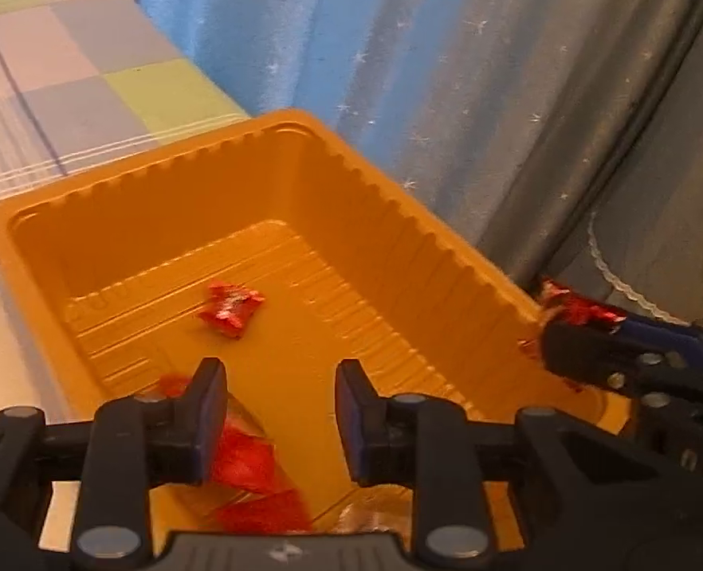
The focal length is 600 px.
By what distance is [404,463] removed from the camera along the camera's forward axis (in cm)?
10.3

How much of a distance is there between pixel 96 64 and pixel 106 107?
2.85 inches

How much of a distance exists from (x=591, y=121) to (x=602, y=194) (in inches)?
6.66

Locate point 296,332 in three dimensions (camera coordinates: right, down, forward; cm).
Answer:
(-3.1, 2.7, 33.7)

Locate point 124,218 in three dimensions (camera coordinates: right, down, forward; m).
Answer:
(-0.122, -0.035, 0.305)

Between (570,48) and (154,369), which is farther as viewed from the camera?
(570,48)

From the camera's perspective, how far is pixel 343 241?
1.200 feet

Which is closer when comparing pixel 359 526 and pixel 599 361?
pixel 599 361

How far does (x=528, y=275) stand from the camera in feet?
4.765

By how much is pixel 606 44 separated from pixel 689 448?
1.148m

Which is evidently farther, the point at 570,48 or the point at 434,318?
the point at 570,48

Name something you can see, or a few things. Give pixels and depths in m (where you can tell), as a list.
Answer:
- small red candy (233, 310): 0.311 m
- orange tray (173, 166): 0.314 m
- red snack packet (249, 457)

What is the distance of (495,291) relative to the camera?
309 mm

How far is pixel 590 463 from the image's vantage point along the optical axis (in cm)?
8.8

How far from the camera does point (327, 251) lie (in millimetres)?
376

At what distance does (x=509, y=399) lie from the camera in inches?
12.55

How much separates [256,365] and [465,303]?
118 mm

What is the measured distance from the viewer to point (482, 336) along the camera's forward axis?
1.051 feet
